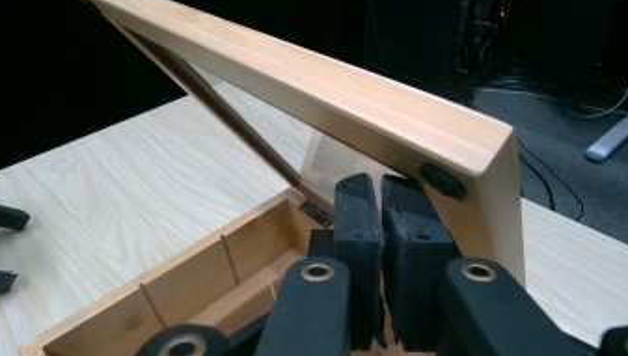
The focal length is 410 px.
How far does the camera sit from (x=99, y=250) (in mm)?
447

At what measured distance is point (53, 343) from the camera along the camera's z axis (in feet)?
0.917

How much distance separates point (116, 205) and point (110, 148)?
144 millimetres

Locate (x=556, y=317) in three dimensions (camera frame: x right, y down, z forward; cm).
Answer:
(21.0, 12.1, 33.5)

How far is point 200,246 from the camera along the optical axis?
33.2 cm

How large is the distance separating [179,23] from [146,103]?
1100 millimetres

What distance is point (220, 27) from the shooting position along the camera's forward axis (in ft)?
0.517

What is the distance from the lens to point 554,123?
1.728 metres

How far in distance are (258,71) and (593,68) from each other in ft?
6.904

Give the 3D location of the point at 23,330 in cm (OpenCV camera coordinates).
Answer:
(-26.0, 13.7, 37.5)

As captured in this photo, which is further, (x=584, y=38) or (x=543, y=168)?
(x=584, y=38)

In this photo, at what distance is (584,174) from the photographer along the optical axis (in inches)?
57.07

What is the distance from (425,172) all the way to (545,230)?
397mm

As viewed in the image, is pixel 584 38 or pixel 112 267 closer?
pixel 112 267

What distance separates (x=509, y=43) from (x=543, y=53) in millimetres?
212

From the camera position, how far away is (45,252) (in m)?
0.451

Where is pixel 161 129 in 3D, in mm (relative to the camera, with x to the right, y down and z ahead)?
(-235, -75, 642)

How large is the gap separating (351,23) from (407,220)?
5.703ft

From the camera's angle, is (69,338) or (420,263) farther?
(69,338)

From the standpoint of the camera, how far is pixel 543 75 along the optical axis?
6.489ft

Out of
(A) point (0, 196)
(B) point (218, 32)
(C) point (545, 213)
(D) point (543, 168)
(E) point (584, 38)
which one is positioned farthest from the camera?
(E) point (584, 38)

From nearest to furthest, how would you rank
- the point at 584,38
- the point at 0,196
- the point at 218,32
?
the point at 218,32
the point at 0,196
the point at 584,38

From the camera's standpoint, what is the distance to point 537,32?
1.926 metres
